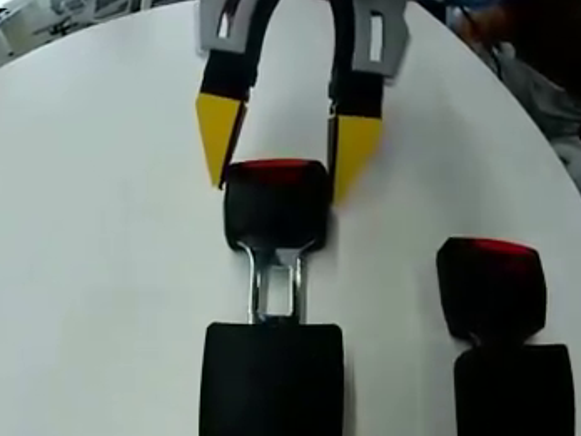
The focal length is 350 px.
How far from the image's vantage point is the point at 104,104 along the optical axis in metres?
0.288

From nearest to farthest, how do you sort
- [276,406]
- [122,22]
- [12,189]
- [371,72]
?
[276,406] < [371,72] < [12,189] < [122,22]

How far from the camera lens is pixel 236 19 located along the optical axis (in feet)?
0.507

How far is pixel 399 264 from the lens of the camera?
172 millimetres

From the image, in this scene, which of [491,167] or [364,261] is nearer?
[364,261]

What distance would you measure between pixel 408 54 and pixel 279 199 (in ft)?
0.929

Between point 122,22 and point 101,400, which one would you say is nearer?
point 101,400

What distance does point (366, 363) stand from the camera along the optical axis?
139 mm

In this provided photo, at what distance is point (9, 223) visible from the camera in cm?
20.1

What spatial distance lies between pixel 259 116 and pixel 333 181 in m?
0.100

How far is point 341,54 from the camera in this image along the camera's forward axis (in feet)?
0.542

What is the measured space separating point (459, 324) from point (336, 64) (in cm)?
13.7

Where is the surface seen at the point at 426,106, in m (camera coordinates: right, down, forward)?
(0.112, -0.099, 0.271)

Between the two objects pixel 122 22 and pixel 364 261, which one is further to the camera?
pixel 122 22

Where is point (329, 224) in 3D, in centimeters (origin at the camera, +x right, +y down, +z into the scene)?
(2.1, 0.3, 18.7)

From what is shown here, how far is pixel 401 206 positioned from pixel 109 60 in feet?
1.243

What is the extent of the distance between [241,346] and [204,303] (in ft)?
0.165

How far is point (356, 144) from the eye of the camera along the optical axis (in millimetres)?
171

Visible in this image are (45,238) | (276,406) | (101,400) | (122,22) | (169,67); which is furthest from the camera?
(122,22)

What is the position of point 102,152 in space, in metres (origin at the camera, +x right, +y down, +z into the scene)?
(-0.137, -0.056, 0.238)

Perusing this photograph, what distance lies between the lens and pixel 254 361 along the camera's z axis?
0.110 metres

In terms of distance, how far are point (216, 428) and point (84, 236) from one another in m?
0.147

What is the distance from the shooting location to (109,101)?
0.292 m
